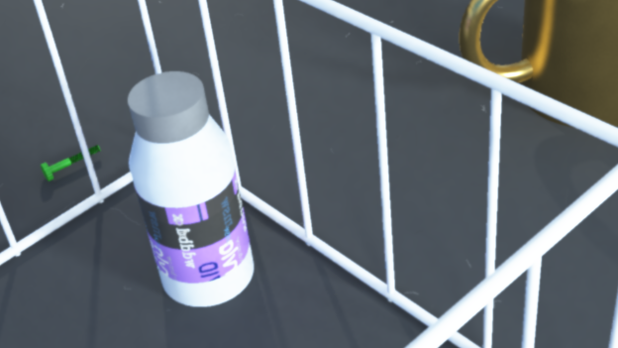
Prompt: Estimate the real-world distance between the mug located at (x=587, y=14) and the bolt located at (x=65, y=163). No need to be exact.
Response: 27 cm

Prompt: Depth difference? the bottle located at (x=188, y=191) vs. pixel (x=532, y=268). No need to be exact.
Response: 13 cm

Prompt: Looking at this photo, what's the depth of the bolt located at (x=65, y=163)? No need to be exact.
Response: 50 cm

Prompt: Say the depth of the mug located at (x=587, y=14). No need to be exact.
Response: 45 cm

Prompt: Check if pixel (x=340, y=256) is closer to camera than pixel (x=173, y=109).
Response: no

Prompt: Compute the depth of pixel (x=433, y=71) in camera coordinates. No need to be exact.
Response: 54 cm

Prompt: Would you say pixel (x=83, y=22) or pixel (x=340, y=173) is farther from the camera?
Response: pixel (x=83, y=22)

